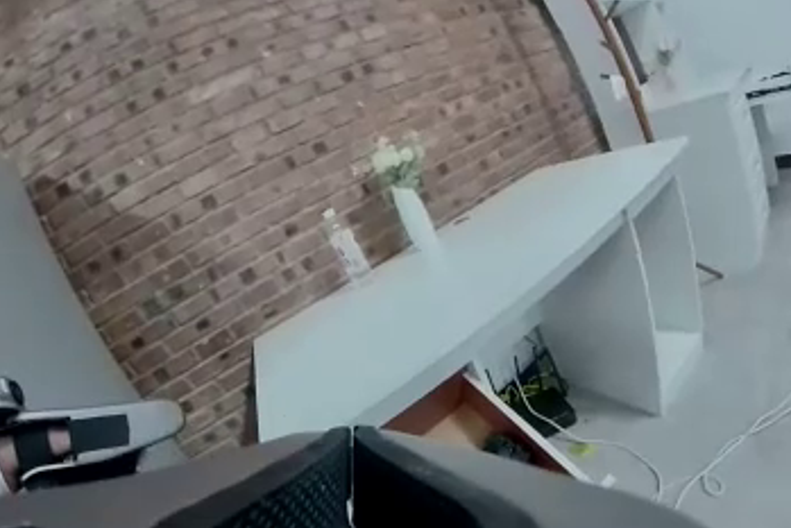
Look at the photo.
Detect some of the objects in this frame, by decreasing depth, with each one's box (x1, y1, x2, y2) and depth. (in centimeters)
1. white flower vase: [390, 186, 440, 252], 89.7 cm
2. clear plastic bottle: [322, 208, 372, 283], 85.2 cm
3. wooden drawer: [383, 372, 592, 483], 58.0 cm

